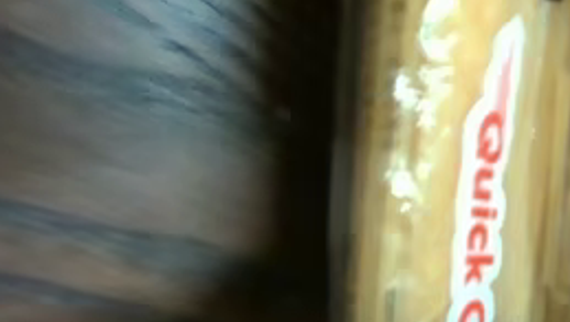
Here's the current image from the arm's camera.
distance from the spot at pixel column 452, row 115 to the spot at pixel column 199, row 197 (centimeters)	4.2
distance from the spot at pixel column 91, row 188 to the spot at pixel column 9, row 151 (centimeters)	1.0
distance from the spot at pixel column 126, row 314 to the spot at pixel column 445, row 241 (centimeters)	4.8
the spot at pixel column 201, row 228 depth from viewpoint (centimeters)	10.2
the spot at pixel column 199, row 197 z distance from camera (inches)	4.0
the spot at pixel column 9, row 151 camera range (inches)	3.6
